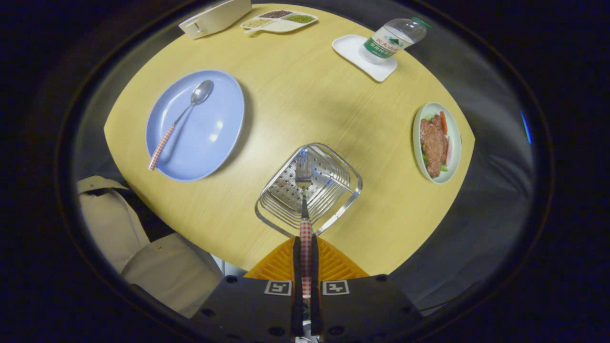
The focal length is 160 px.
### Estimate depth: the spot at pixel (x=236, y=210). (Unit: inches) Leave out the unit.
10.0

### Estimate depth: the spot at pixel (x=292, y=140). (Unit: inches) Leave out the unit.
9.6

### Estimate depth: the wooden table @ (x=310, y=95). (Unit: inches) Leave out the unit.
8.9

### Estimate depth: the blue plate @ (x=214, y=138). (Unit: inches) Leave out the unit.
8.4

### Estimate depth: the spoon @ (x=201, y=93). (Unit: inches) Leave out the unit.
7.3

